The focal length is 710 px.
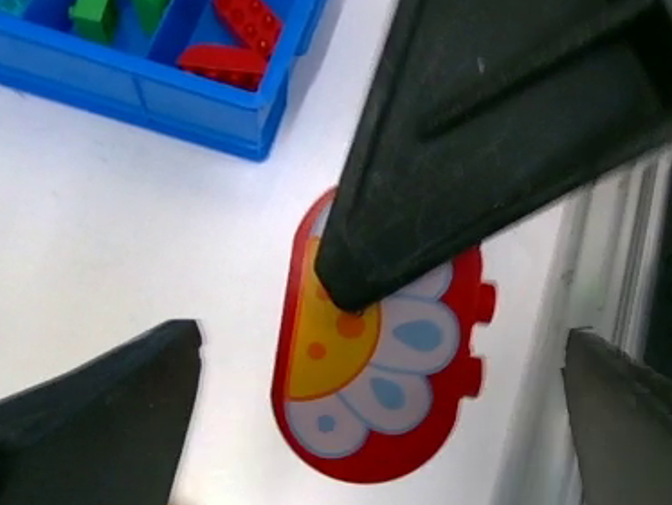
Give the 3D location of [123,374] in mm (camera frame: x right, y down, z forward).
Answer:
(-34, 20, 117)

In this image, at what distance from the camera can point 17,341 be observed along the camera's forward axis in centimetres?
46.0

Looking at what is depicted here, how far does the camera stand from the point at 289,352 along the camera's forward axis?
0.484ft

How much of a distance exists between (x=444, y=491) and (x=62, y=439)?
385 millimetres

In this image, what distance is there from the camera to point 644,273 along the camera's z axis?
1.642 feet

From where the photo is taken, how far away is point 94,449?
0.107 m

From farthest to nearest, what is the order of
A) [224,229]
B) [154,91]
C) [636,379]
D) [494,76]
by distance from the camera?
[224,229]
[154,91]
[494,76]
[636,379]

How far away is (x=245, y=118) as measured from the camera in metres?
0.455

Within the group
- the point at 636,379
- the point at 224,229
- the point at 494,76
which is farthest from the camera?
the point at 224,229

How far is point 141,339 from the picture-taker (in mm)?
135

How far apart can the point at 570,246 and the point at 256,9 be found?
29.2cm

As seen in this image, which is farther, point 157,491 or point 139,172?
point 139,172

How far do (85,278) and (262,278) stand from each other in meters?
0.113

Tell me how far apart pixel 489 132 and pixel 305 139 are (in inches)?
15.89

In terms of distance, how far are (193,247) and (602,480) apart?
0.402 m

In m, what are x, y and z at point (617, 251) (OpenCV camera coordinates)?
(0.215, -0.001, 0.524)

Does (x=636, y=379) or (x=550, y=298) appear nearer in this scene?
(x=636, y=379)

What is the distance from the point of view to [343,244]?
133 millimetres

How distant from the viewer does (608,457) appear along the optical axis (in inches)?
4.49

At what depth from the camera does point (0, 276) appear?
47.4 centimetres

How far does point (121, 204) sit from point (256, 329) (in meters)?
0.127

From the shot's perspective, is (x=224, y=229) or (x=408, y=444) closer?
(x=408, y=444)

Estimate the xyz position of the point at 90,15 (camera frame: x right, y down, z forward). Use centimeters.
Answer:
(-16.8, -16.4, 50.8)
